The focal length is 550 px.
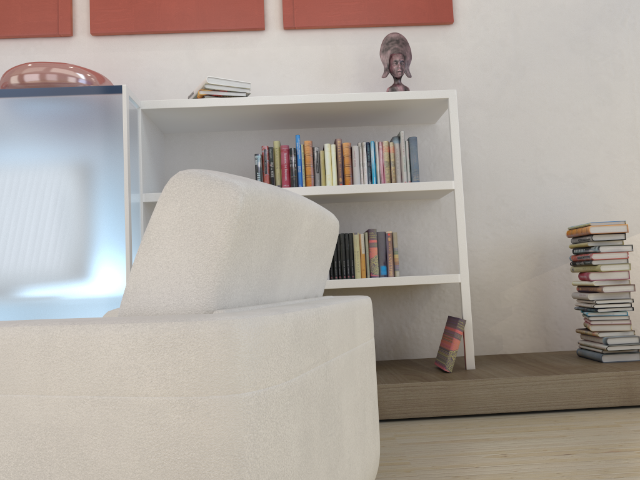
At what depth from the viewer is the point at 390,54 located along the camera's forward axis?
3.02m

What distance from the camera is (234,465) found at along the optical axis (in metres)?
0.80

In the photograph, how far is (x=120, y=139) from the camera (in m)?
2.50

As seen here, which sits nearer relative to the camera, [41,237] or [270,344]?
[270,344]

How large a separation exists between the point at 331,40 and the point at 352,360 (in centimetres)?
247

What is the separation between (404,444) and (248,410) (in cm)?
142

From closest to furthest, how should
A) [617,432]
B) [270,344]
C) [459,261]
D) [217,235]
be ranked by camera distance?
[270,344] < [217,235] < [617,432] < [459,261]

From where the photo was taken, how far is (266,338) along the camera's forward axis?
0.86 m

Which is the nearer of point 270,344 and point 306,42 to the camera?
point 270,344

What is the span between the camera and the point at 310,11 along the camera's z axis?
3.24m

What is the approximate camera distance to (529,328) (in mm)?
3174

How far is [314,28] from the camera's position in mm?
3259

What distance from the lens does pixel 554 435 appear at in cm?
211

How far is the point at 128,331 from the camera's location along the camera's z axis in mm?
842

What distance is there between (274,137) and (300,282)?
6.62ft

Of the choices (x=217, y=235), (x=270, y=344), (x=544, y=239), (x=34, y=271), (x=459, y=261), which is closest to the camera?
(x=270, y=344)

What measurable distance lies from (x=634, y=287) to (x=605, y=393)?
1.98ft

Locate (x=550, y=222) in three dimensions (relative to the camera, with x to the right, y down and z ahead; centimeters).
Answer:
(134, -10, 323)

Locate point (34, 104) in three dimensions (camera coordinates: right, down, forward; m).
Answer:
(-1.29, -0.61, 2.50)

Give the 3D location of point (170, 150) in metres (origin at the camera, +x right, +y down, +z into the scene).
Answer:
(-0.86, -0.51, 3.19)

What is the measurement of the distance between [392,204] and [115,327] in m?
2.49

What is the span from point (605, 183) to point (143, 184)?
8.53 ft

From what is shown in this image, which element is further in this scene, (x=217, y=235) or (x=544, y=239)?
(x=544, y=239)
